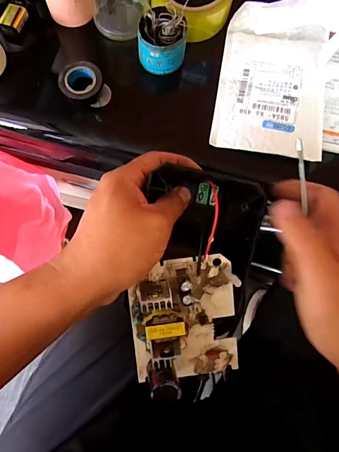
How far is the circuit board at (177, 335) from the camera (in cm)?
26.4
